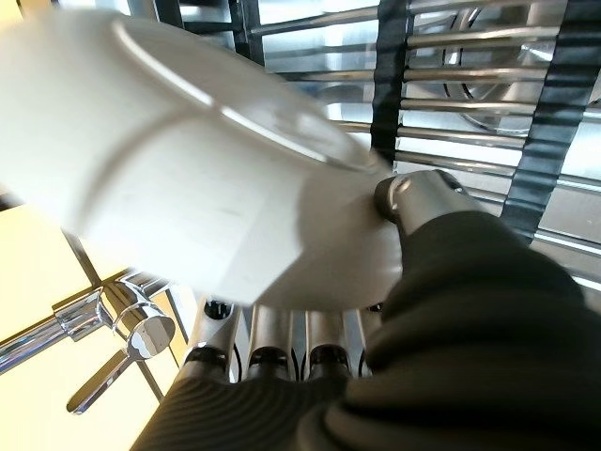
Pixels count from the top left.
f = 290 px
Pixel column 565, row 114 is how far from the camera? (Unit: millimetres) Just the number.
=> 147
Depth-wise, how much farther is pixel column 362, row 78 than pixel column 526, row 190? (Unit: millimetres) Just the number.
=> 39
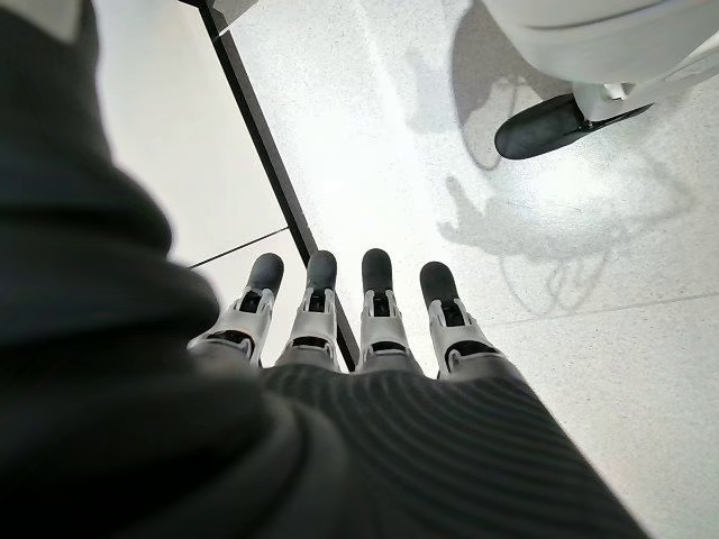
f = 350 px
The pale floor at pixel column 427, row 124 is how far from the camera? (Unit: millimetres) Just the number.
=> 596
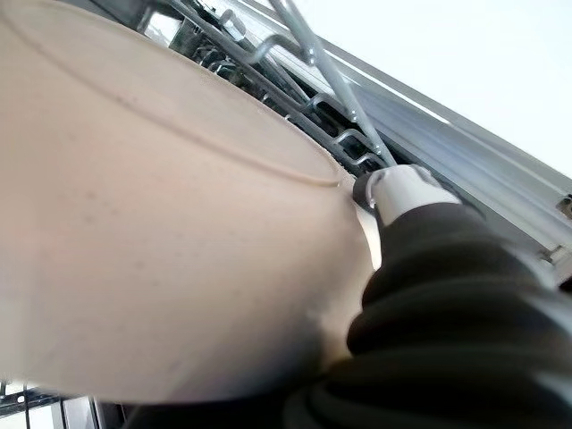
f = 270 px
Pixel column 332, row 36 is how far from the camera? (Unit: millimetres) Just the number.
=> 234
